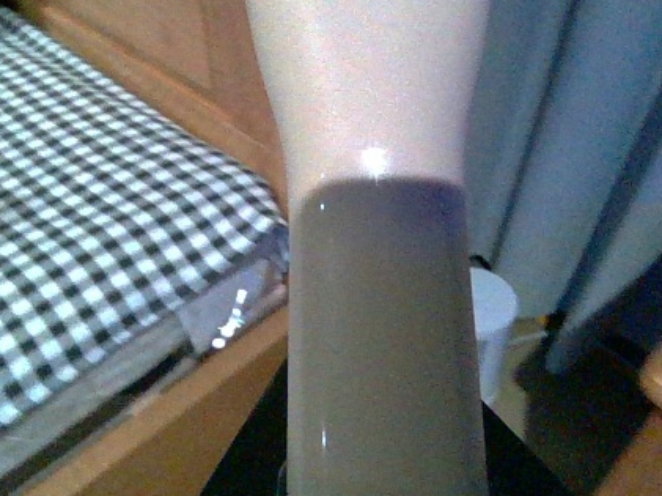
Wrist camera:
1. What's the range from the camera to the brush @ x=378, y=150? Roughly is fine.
8 centimetres
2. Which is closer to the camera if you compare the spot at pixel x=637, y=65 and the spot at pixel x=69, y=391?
the spot at pixel x=69, y=391
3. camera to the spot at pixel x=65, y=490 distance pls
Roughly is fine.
39 centimetres
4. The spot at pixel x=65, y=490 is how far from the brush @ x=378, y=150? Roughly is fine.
39 centimetres
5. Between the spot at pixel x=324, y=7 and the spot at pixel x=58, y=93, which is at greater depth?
the spot at pixel x=58, y=93
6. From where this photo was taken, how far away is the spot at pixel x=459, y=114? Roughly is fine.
8 centimetres
